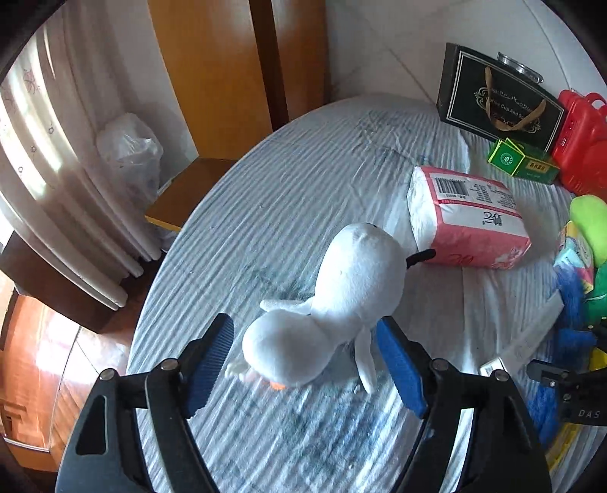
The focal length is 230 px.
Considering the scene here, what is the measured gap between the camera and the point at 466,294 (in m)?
0.169

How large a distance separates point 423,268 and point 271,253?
0.452ft

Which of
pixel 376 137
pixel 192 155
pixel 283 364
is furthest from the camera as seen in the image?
pixel 192 155

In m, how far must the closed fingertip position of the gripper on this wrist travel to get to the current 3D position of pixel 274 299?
0.059

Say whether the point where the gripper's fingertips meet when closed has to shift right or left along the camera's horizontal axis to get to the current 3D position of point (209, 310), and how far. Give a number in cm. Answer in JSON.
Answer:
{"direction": "left", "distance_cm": 7.8}

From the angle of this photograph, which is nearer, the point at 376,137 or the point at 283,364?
the point at 283,364

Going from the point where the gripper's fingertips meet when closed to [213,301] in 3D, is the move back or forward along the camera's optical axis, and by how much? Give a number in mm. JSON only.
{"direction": "forward", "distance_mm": 57}

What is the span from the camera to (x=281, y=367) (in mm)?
117

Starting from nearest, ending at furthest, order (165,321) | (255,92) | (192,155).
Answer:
(165,321), (255,92), (192,155)

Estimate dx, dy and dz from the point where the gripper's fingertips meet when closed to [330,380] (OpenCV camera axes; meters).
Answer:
(0.020, 0.055, 0.017)

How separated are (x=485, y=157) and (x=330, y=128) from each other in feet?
0.914

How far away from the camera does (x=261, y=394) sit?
0.144 metres

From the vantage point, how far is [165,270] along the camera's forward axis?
208mm

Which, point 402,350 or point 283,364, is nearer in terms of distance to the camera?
point 402,350

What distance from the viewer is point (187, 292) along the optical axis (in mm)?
194

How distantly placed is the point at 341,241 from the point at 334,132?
0.846ft

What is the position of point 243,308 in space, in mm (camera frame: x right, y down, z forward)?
(-48, 44, 183)

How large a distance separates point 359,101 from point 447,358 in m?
0.478

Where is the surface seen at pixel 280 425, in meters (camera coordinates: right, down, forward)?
(-0.015, 0.120, 0.131)

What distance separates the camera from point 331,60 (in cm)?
42.9

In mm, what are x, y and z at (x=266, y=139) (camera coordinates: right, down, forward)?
(-55, -173, 323)

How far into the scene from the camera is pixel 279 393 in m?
0.145

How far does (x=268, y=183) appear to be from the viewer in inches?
10.36

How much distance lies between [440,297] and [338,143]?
245mm

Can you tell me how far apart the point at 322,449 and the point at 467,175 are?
0.257 meters

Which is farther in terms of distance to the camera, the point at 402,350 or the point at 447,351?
the point at 447,351

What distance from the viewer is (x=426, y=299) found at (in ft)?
0.565
